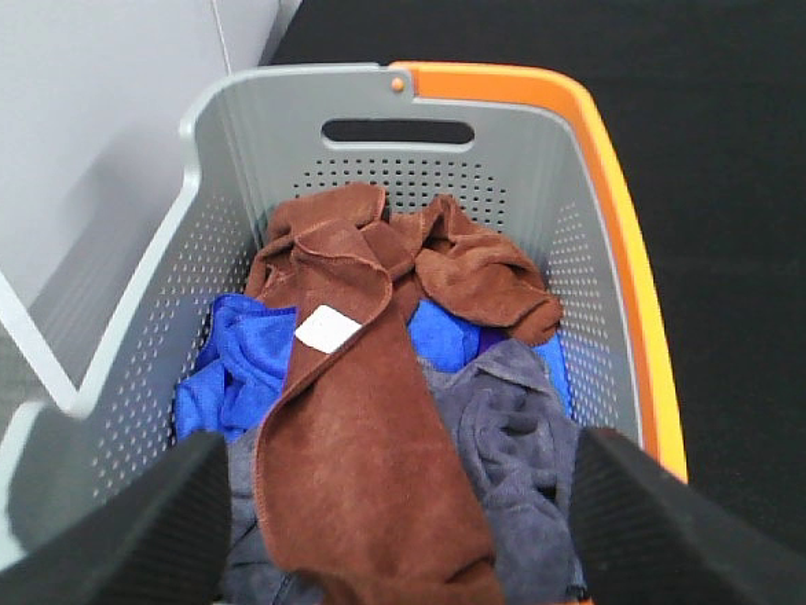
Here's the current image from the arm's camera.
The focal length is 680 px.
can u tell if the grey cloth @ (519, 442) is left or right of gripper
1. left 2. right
2
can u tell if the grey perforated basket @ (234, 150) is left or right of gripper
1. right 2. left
2
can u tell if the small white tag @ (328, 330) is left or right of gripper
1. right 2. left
2
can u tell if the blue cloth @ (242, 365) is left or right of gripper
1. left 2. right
1
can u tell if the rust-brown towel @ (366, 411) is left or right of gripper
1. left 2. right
1
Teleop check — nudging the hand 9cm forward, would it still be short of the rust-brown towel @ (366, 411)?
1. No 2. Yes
2
